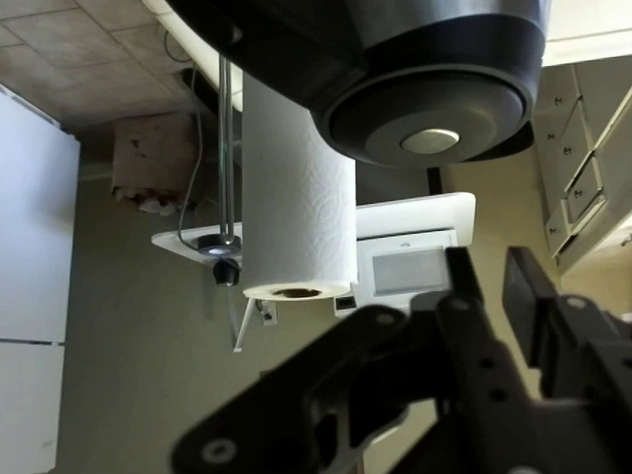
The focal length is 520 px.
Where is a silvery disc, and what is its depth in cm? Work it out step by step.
Location: (430, 140)
Edges: (401, 141), (458, 141)
Apparent span = 458 − 401 = 57 px
Physical span ≈ 2.8 cm
Distance from the camera = focal length × physical span / apparent span = 520 × 2.8 / 57 = 25.5 cm
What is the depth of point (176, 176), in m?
2.418
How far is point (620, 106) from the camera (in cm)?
142.8
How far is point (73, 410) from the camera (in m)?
2.364
